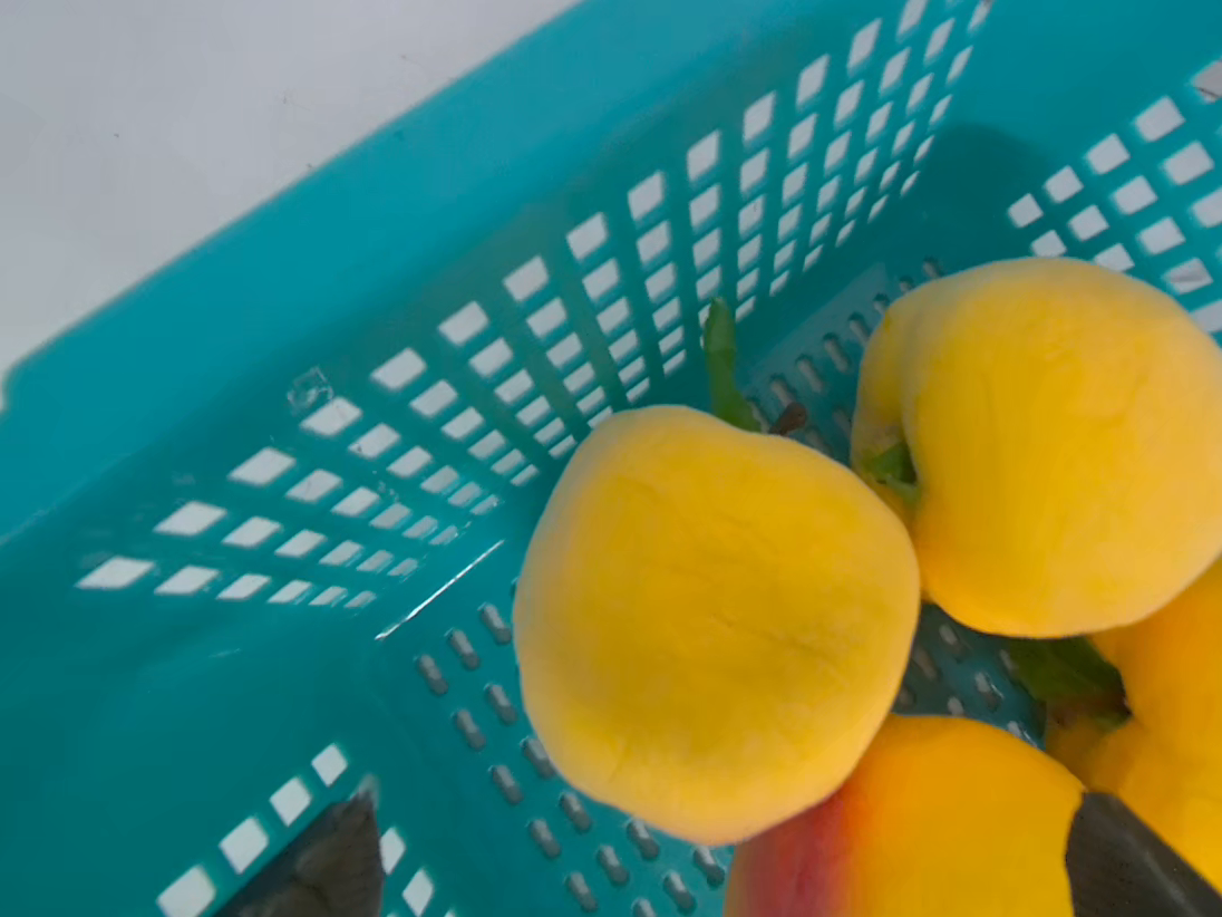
> If I'm looking through this camera, how far away is the wrinkled orange-yellow toy peach at (x=719, y=569) (mm)? Format: JSON
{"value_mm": 117}
> Any idea how wide the wrinkled orange-yellow toy peach at (x=719, y=569) is (mm)? Format: JSON
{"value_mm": 63}
> From where this photo was taken, how far away is the teal basket (mm)? Format: JSON
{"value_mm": 143}
> Estimate the real-world distance between the teal basket at (x=1121, y=16) and the wrinkled orange-yellow toy peach at (x=719, y=569). Measure in mm. Format: JSON
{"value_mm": 124}
